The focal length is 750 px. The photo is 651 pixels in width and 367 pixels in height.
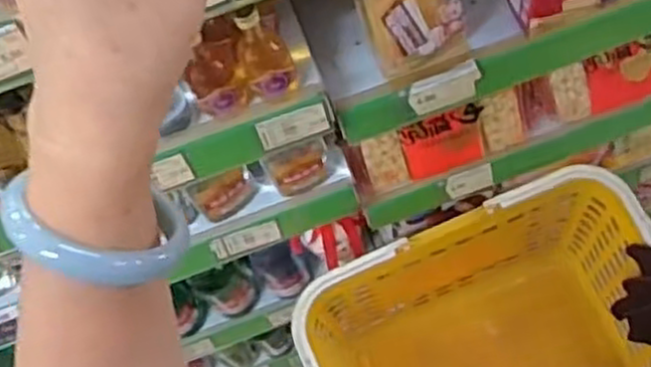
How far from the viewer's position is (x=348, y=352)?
3.532ft

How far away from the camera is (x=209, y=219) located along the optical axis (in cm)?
81.0

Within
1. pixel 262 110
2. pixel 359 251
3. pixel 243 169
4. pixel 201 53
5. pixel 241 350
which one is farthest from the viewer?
pixel 241 350

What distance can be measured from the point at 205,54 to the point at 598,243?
63.1 centimetres

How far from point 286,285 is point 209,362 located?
406 mm

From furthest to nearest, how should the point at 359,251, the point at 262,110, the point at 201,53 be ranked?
1. the point at 359,251
2. the point at 262,110
3. the point at 201,53

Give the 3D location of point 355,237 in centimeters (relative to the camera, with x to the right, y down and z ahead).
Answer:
(4.3, 7.3, 100.9)

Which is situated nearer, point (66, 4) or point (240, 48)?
point (66, 4)

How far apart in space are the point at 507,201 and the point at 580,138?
12.1 centimetres

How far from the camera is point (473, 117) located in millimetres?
837

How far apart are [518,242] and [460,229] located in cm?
16.0

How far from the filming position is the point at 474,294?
3.520ft

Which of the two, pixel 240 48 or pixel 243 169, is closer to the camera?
pixel 240 48

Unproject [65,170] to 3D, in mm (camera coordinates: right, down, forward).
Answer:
(-87, -4, 268)

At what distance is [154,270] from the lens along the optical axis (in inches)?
11.65

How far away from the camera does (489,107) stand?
2.767 ft

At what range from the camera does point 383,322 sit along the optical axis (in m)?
1.08

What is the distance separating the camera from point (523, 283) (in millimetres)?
1062

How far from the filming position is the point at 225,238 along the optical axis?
82.8 centimetres

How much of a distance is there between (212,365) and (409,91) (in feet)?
2.89

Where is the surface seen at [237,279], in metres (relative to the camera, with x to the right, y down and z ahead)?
(-0.117, 0.133, 1.041)

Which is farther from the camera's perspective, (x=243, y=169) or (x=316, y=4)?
(x=243, y=169)

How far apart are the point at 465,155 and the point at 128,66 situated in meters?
0.66
